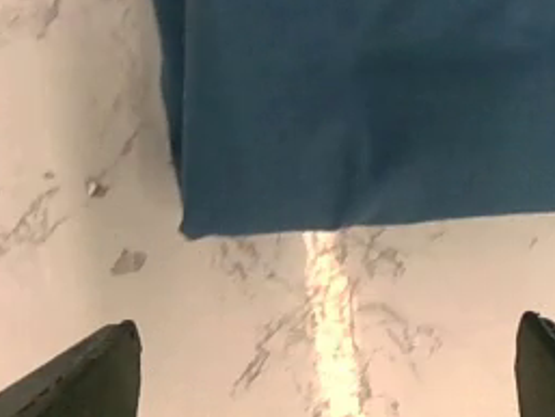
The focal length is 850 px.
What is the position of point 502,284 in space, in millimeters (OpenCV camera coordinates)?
(81, 27, 299)

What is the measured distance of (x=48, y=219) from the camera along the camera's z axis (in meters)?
0.262

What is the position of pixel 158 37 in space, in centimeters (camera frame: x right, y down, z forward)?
(-3.6, -5.2, 26.4)

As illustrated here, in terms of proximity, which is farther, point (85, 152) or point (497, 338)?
point (497, 338)

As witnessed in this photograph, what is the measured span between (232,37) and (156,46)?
0.036 meters

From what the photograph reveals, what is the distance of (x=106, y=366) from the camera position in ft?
0.423

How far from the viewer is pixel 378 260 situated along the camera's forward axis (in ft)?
0.943

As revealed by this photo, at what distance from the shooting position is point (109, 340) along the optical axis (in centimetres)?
13.7

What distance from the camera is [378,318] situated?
11.41 inches

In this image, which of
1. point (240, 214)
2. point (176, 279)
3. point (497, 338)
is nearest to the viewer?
point (240, 214)

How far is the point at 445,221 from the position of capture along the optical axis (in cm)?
29.2

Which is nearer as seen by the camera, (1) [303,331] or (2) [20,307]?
(2) [20,307]

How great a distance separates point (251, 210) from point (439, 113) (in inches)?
2.53

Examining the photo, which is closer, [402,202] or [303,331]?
[402,202]

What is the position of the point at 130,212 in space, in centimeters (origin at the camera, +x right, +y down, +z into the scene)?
(-4.5, 0.2, 26.7)

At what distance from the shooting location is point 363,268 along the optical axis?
0.287m

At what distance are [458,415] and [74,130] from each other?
165mm

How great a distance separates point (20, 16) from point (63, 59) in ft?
0.056

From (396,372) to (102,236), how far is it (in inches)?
4.35

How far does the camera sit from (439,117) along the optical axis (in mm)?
255

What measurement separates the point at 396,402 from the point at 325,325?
40mm

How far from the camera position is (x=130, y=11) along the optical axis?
0.262 meters

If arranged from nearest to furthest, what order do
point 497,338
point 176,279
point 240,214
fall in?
1. point 240,214
2. point 176,279
3. point 497,338
